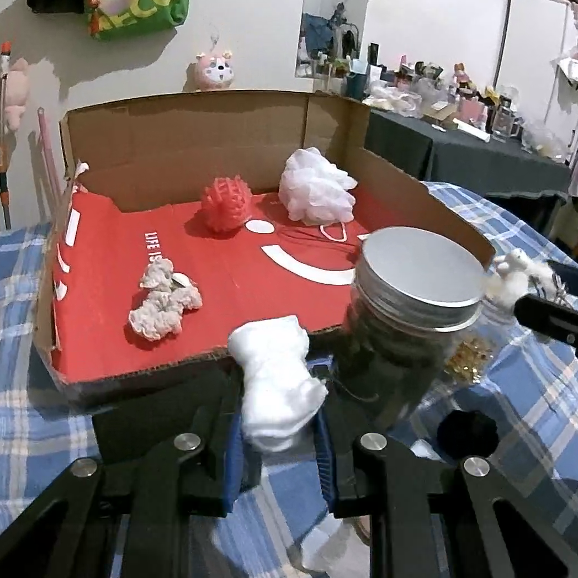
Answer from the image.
**Question:** Does the right side of the frame lie nearer to the cardboard box at pixel (x=192, y=136) than the left side does?
**Answer:** no

**Question:** If pixel size alone were used to judge real size, would that method underestimate or overestimate the white cotton wad at pixel (x=274, y=385) relative to the red spiky ball at pixel (x=223, y=205)?
**Answer:** overestimate

**Question:** Suppose a camera move to centre the grey-pink scrunchie at pixel (x=163, y=305) is too large. Which side of centre will the grey-pink scrunchie at pixel (x=163, y=305) end up on, right or left?
**Answer:** right

**Question:** Using top-left origin pixel coordinates, which of the red spiky ball at pixel (x=223, y=205) or the white cotton wad at pixel (x=274, y=385) has the minimum vertical coordinate?
**Answer:** the red spiky ball

**Question:** Which way in the image should the white cotton wad at pixel (x=274, y=385) be dragged so it ends up nearer the grey-pink scrunchie at pixel (x=163, y=305), right or left?
**Answer:** left

